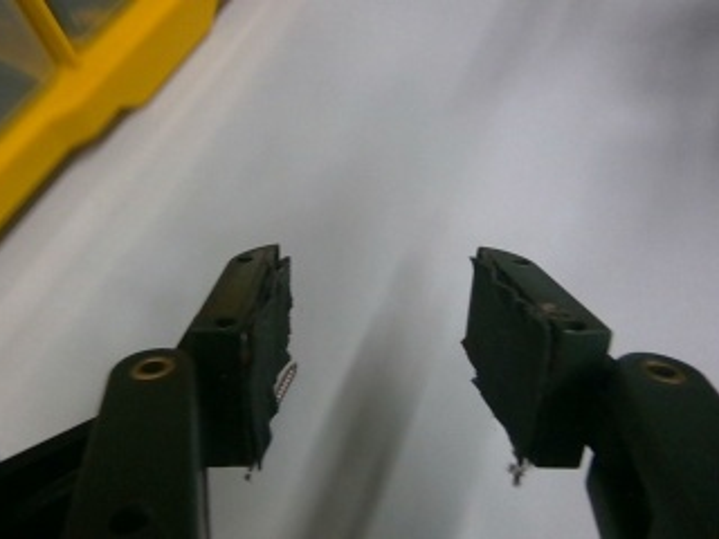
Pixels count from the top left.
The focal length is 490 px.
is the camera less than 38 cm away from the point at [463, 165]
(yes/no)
yes
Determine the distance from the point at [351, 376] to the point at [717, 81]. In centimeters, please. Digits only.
18.4
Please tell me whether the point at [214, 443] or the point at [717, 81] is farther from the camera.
point at [717, 81]
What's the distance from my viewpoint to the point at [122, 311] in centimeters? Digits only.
14.6
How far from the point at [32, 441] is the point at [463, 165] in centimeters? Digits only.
15.9
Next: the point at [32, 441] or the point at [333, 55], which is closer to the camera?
point at [32, 441]
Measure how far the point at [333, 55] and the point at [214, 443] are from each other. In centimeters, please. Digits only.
16.8
